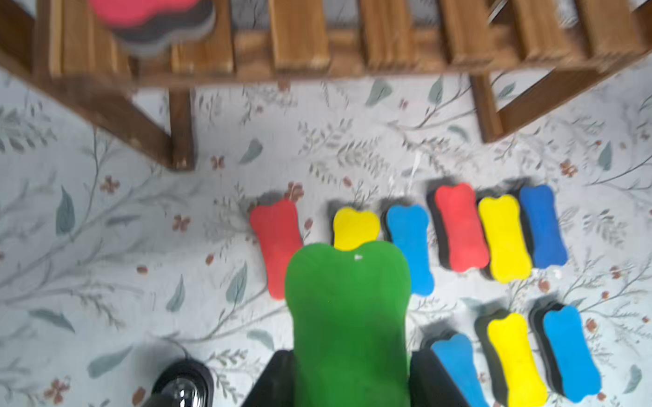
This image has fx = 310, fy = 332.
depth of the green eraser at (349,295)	4 in.
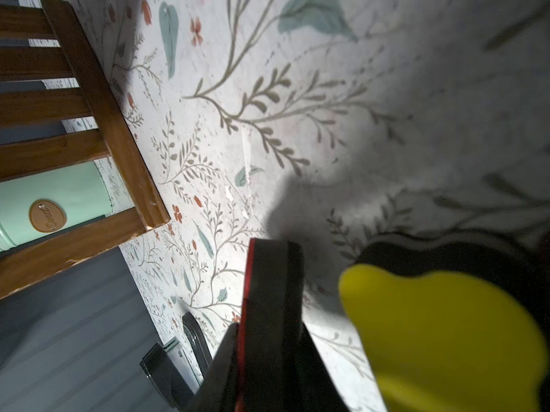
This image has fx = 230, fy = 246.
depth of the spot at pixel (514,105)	2 in.
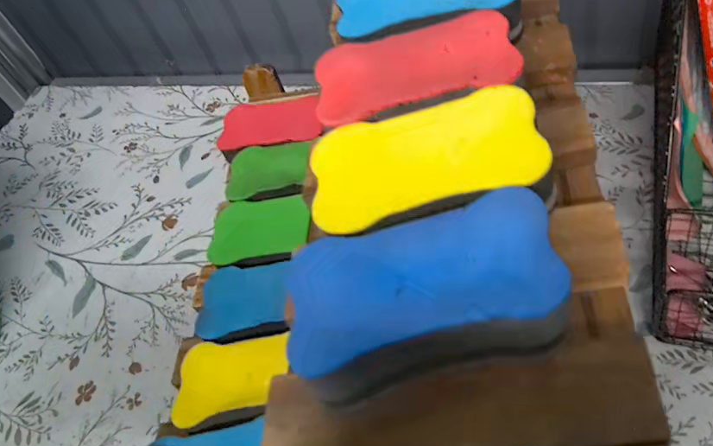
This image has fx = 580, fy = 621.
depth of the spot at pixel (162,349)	21 in.
